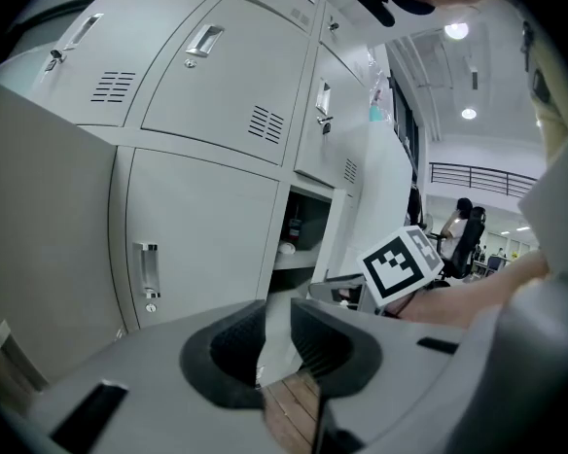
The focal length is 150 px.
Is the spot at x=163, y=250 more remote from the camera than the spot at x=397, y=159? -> no
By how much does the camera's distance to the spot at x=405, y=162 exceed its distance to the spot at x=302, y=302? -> approx. 20.1 inches
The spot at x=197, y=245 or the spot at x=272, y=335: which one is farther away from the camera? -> the spot at x=272, y=335
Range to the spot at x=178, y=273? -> approx. 8.8 inches
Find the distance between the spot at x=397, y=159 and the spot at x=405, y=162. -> approx. 5.6 inches
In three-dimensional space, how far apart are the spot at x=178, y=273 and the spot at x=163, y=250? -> approx. 2.0 inches
